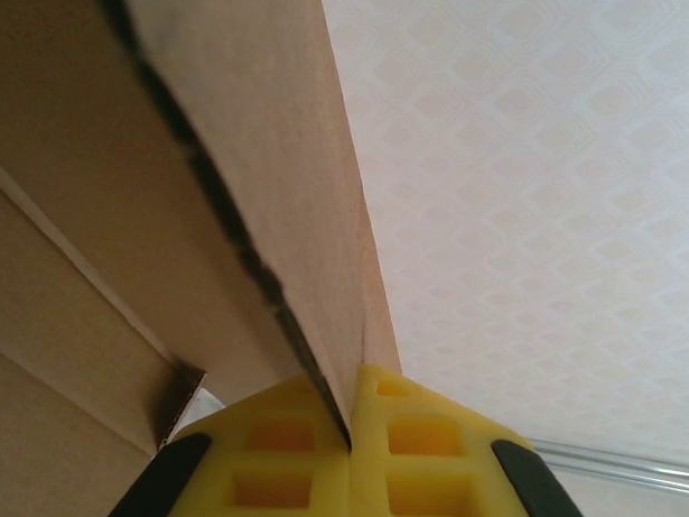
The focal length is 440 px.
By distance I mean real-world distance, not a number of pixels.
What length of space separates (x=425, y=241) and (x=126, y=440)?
36.9 centimetres

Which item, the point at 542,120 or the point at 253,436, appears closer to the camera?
the point at 253,436

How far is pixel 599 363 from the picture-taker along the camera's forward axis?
1.867ft

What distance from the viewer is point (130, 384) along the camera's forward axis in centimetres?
22.9

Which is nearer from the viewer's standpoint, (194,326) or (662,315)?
(194,326)

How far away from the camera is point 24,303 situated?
18.0 centimetres

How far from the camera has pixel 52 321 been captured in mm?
190

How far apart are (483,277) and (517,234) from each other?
7.8cm

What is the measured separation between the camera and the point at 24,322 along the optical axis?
18.0 cm

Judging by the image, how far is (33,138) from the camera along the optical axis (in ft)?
0.532

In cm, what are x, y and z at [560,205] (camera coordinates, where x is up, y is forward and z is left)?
(5.1, 42.3, -21.1)

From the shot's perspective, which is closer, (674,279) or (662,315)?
(674,279)

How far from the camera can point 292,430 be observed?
7.2cm

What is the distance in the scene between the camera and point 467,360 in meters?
0.652

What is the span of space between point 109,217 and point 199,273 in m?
0.043

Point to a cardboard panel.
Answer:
(270,156)

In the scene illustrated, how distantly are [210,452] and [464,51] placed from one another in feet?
1.219

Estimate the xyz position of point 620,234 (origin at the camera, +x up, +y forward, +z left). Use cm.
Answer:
(2.3, 42.6, -27.1)
